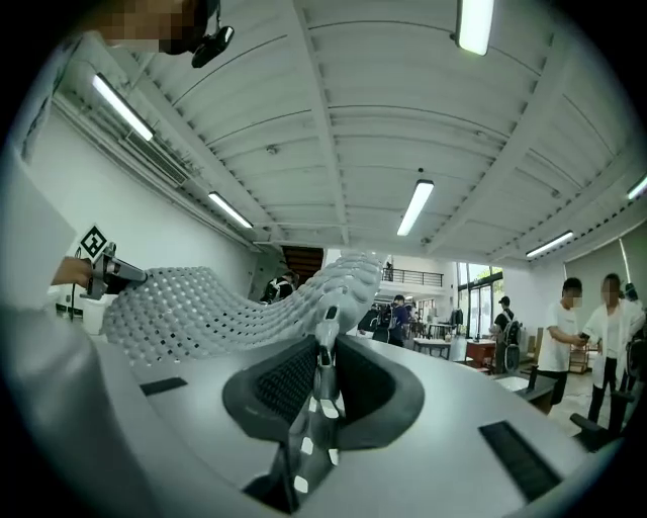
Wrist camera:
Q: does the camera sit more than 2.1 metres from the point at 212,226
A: Yes
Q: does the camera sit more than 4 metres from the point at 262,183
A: No
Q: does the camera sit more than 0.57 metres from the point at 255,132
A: Yes
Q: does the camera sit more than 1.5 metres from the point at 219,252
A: Yes
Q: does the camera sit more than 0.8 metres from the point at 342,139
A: Yes
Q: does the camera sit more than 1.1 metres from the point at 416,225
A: Yes
